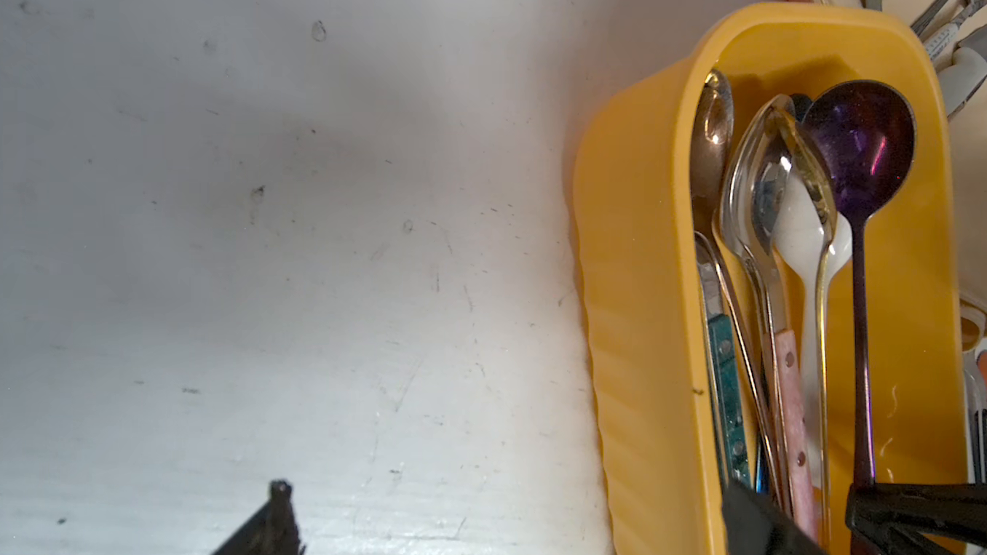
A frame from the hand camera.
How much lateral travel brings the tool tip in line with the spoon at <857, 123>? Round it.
Right: 14 cm.
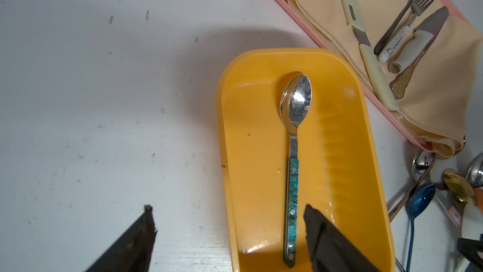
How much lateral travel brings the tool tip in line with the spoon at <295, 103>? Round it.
Right: 8 cm.
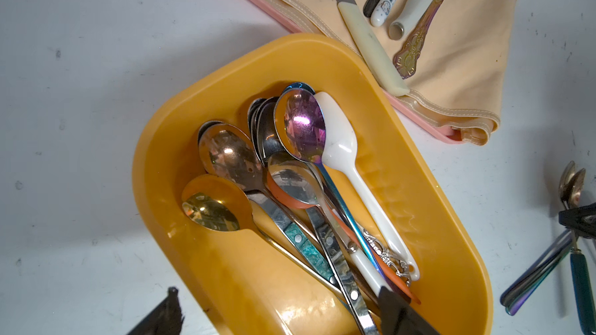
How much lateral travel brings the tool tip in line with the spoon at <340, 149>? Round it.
Right: 5 cm.
